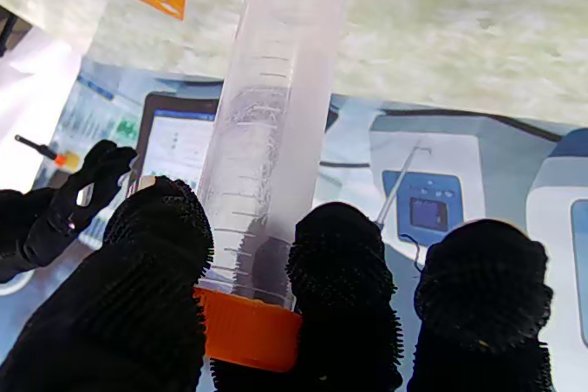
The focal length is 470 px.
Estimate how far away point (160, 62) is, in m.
0.79
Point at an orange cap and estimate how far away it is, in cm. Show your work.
Pixel: (251, 325)
Edges: (237, 363), (251, 299)
Apparent size = √((251 − 237)² + (363 − 299)²) = 66 px
Real size ≈ 1.5 cm
Depth = focal length × real size ÷ apparent size = 470 × 1.5 ÷ 66 = 10.7 cm
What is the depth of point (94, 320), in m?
0.07
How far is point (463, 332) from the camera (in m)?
0.08
